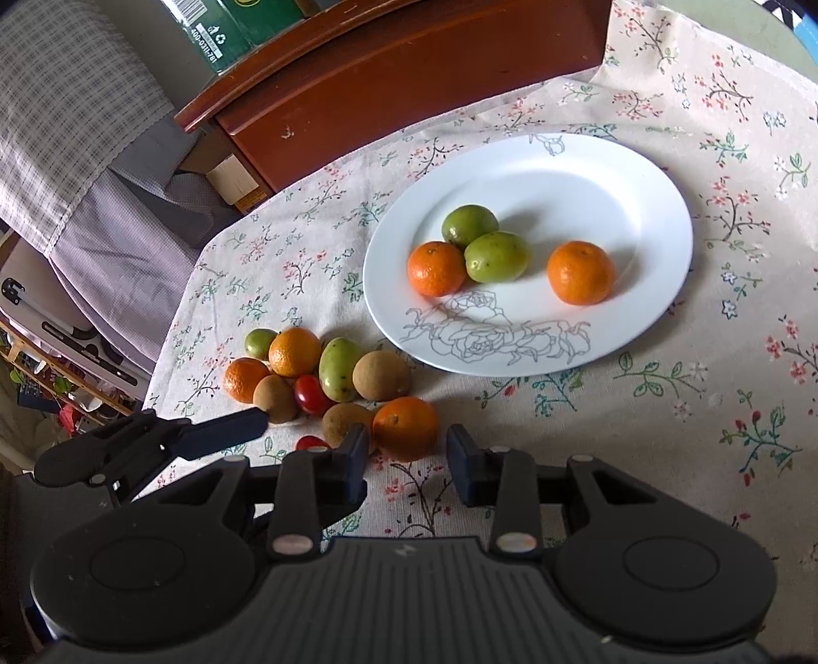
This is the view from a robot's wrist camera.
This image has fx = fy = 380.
- Could you check if the cherry tomato at pixel 311,397 is to the left or right of the green fruit at pixel 498,257 in this image?
= left
- The cherry tomato at pixel 311,397 stays put; if you carried the white plate at pixel 552,190 there, would you move it right or left across the image?
= left
- To place the green fruit at pixel 498,257 at the cherry tomato at pixel 311,397, would a person move it down or up in the picture?
= down
- To put the cherry tomato at pixel 311,397 at the white plate at pixel 552,190, which way in the frame must it move? Answer with up or down.
= up
- Does the green fruit at pixel 498,257 come in narrower than 2 cm?
= No
